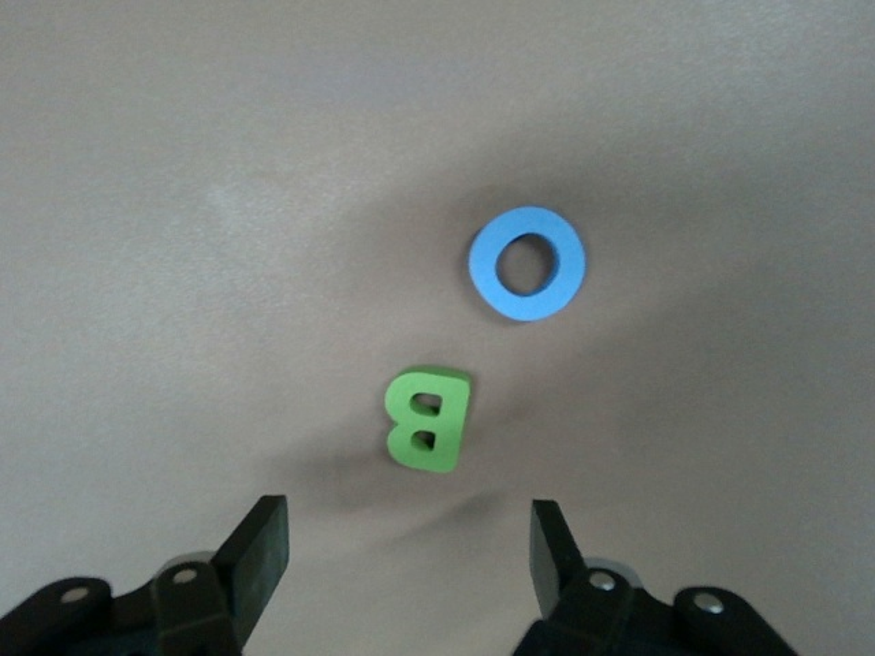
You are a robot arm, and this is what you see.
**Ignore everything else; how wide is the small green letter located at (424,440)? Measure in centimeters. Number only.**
2.4

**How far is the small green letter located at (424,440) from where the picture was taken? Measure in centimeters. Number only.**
17.0

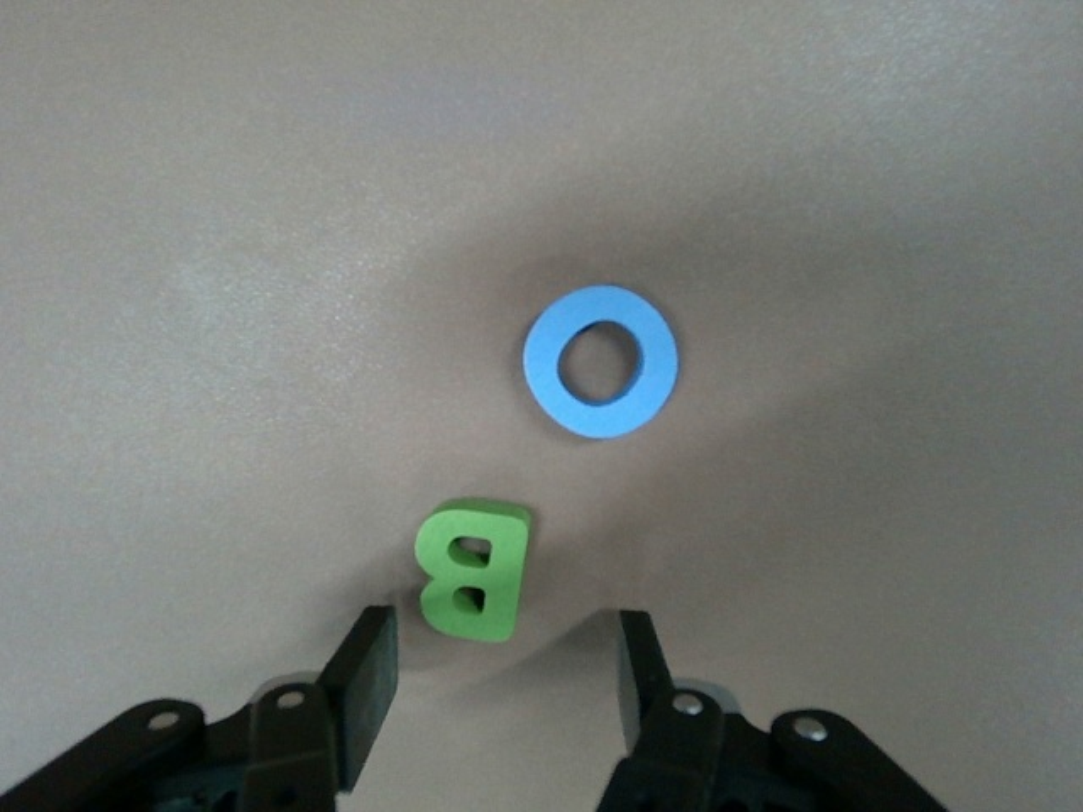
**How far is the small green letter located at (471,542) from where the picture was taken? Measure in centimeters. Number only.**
15.4

